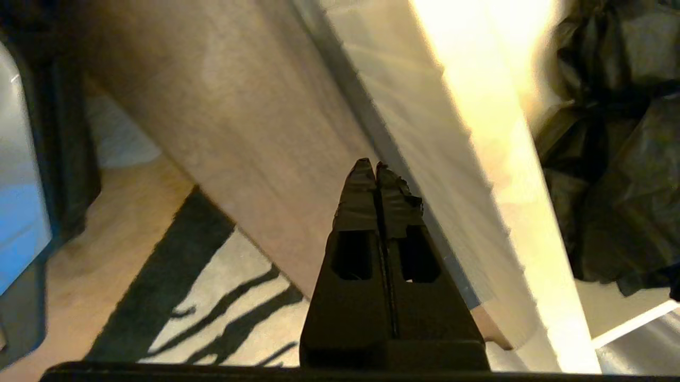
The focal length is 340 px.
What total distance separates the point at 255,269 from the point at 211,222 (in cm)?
11.6

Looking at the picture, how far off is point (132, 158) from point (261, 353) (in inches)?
17.15

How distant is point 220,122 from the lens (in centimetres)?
48.4

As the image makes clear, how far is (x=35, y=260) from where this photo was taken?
11.10 inches

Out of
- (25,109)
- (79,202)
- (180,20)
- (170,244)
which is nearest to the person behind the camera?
(25,109)

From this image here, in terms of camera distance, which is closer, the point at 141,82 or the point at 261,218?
the point at 141,82

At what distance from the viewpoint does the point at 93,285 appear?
54.0 cm

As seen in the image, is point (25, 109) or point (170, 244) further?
point (170, 244)

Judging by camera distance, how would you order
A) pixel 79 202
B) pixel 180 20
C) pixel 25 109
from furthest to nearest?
pixel 180 20 > pixel 79 202 > pixel 25 109

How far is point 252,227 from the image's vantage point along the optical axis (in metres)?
0.560

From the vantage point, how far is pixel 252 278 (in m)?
0.597

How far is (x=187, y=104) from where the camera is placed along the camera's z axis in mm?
465

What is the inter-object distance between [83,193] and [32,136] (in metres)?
0.081

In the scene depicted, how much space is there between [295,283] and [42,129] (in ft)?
1.509

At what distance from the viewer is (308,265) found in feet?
2.012

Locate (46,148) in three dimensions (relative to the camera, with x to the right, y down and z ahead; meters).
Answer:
(-0.210, -0.031, 0.241)

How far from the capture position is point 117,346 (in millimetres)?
596

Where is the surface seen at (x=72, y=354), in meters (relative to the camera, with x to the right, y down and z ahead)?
(-0.466, 0.281, 0.587)

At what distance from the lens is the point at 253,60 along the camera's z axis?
18.06 inches

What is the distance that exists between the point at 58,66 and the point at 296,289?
0.486 metres

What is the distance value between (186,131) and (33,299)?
0.260m

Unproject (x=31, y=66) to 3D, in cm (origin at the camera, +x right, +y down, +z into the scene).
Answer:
(-20.2, -8.3, 22.1)
